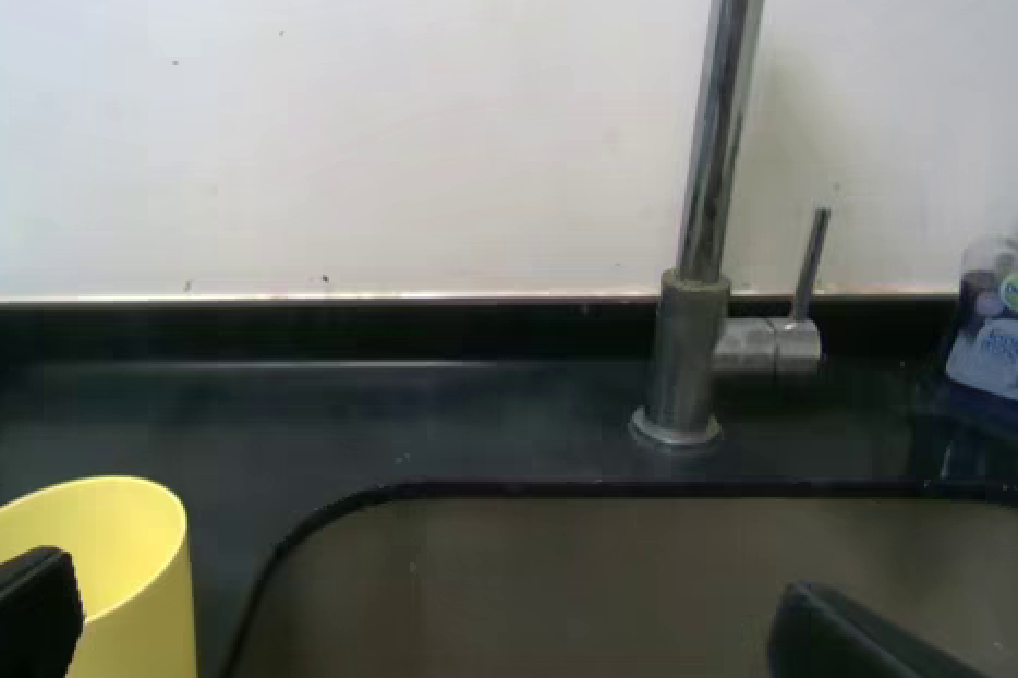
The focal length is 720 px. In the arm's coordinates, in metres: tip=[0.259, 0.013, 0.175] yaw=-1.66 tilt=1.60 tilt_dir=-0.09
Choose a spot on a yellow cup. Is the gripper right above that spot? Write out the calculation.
Yellow cup: pixel (110, 517)
Going straight down, the gripper lands: below the image
Error right in the image: about -0.125 m
Error up in the image: about 0.131 m
Image right, in the arm's axes = (cos(yaw), sin(yaw)) = (cos(-1.66), sin(-1.66)) = (-0.089, -0.996)
Image up, in the arm's axes = (-sin(yaw), cos(yaw)) = (0.996, -0.089)
Move = error right * image right + error up * image up = -0.125 * (-0.089, -0.996) + 0.131 * (0.996, -0.089) = (0.142, 0.113) m
Target = tip + move = (0.259, 0.013) + (0.142, 0.113) = (0.401, 0.126) m
Length of the move = sqrt(0.142^2 + 0.113^2) = 0.181 m
Lined up (within 0.02 m)? 0.181 >= 0.02, so no
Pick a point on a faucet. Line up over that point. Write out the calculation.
Faucet: pixel (705, 343)
Going straight down, the gripper lands: below the image
Error right in the image: about 0.136 m
Error up in the image: about 0.270 m
Image right, in the arm's axes = (cos(yaw), sin(yaw)) = (cos(-1.66), sin(-1.66)) = (-0.089, -0.996)
Image up, in the arm's axes = (-sin(yaw), cos(yaw)) = (0.996, -0.089)
Move = error right * image right + error up * image up = 0.136 * (-0.089, -0.996) + 0.270 * (0.996, -0.089) = (0.257, -0.159) m
Target = tip + move = (0.259, 0.013) + (0.257, -0.159) = (0.516, -0.146) m
Length of the move = sqrt(0.257^2 + (-0.159)^2) = 0.302 m
Lined up before moving (within 0.02 m)? 0.302 >= 0.02, so no
